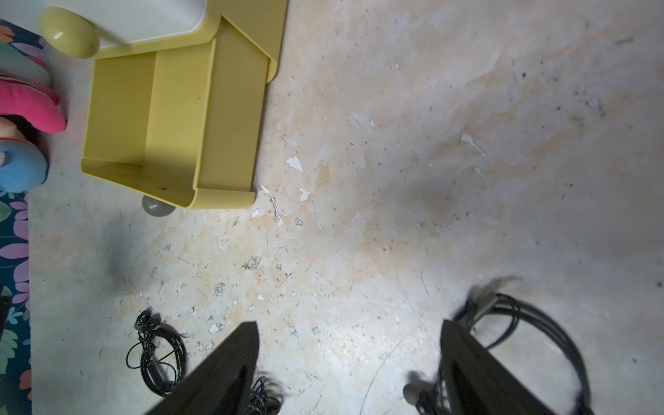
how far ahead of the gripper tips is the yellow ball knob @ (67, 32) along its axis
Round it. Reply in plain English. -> Depth-wise, along the approach, the yellow ball knob @ (67, 32) lies in front of the fingers by 13 centimeters.
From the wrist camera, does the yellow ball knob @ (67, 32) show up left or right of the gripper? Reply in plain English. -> To line up with the yellow ball knob @ (67, 32), the gripper must shift left.
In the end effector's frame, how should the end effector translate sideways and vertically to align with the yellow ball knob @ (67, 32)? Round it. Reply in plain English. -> To line the gripper up with the yellow ball knob @ (67, 32) in its own frame, it should move 19 centimeters left and 11 centimeters up.
